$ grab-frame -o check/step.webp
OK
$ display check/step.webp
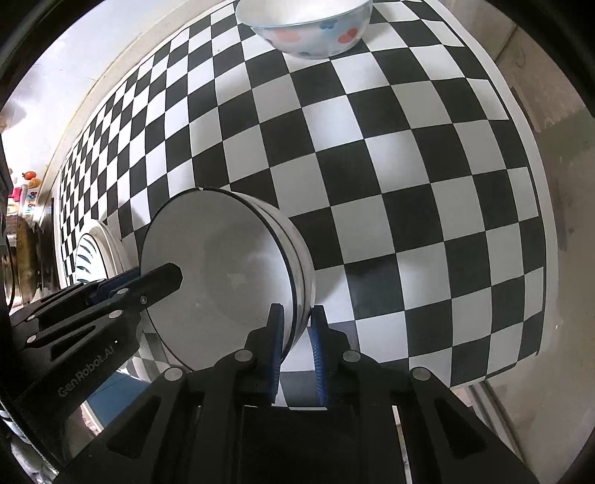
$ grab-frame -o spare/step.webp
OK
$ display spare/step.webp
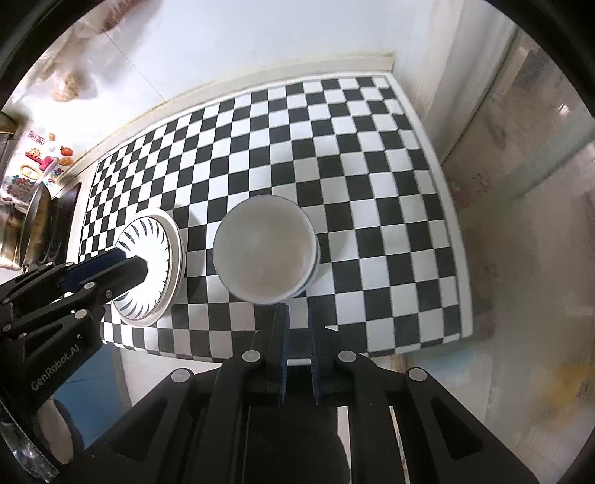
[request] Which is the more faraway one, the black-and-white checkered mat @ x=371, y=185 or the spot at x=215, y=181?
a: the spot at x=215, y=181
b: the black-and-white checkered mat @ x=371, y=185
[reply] a: the spot at x=215, y=181
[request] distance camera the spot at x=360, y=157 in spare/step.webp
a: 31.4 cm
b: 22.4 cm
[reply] a: 31.4 cm
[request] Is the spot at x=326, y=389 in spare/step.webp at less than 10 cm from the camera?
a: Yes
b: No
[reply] a: Yes
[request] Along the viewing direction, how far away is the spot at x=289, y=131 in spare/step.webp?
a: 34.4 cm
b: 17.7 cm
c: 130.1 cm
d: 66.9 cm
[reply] a: 34.4 cm
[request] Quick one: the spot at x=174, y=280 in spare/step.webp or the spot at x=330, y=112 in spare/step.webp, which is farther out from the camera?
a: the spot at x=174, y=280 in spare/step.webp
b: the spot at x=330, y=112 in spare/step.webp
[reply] b: the spot at x=330, y=112 in spare/step.webp
